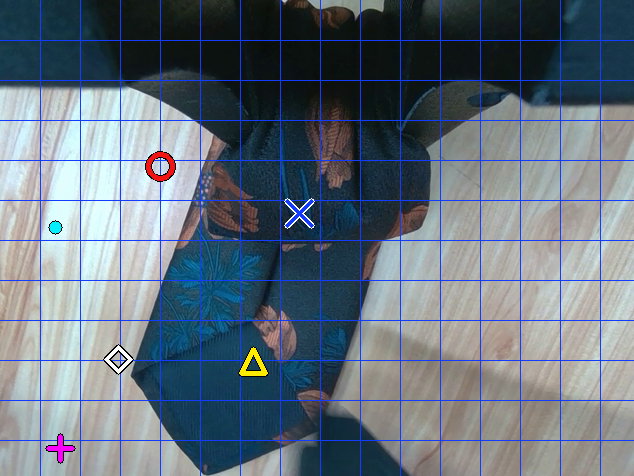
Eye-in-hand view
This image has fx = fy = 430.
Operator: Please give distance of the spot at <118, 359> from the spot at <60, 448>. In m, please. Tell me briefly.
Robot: They're about 0.053 meters apart.
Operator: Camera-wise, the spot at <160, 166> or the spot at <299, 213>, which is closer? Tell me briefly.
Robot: The nearer one is the spot at <299, 213>.
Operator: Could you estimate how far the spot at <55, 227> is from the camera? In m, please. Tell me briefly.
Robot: About 0.177 meters.
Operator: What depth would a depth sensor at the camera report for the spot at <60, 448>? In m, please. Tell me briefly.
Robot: 0.192 meters from the camera.
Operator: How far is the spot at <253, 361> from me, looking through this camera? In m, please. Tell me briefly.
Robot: It's roughly 0.164 meters from the lens.
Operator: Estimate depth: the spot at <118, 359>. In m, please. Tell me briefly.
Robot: Looks like 0.182 meters.
